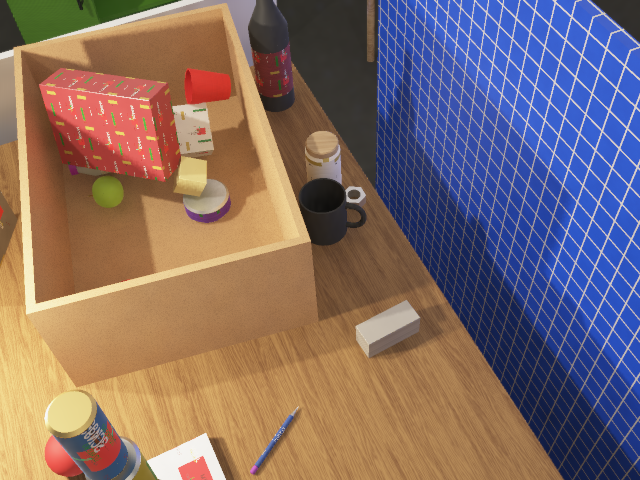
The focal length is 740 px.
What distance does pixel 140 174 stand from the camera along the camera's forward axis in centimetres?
131.0

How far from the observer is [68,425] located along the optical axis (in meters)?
0.746

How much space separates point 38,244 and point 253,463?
1.501 ft

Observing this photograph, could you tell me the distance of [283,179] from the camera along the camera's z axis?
3.707 ft

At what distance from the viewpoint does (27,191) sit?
114.0 cm

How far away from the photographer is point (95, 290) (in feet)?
3.352

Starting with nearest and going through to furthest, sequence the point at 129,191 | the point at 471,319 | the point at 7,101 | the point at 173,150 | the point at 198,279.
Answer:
the point at 198,279, the point at 173,150, the point at 129,191, the point at 7,101, the point at 471,319

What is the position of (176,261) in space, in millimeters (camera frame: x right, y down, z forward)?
(-254, 38, 1316)

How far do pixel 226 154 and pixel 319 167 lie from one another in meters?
0.254

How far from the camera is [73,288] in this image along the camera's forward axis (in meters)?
1.282

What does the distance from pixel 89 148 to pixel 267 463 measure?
0.631 meters

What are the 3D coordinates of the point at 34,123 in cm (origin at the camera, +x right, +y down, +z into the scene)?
(-50.4, -20.6, 131.0)

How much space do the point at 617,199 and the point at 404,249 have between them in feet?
1.212

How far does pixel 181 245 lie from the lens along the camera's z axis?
1337 millimetres

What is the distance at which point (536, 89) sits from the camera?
1.194 meters

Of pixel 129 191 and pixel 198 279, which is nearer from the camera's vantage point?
pixel 198 279

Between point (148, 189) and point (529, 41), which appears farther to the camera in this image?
point (148, 189)
